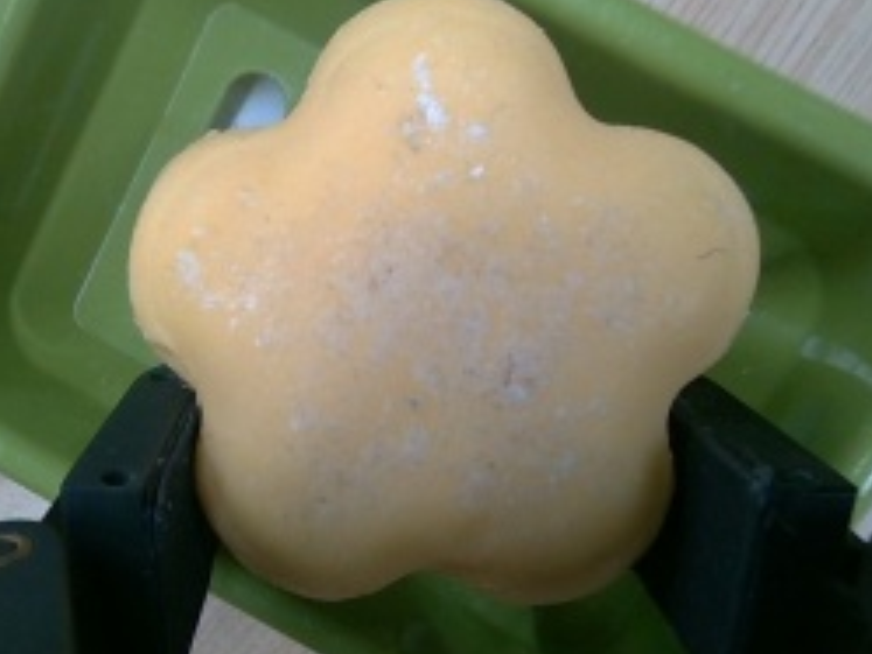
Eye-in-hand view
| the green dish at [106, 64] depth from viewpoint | 117 mm |
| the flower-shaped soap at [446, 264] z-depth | 74 mm |
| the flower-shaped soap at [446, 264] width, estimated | 65 mm |
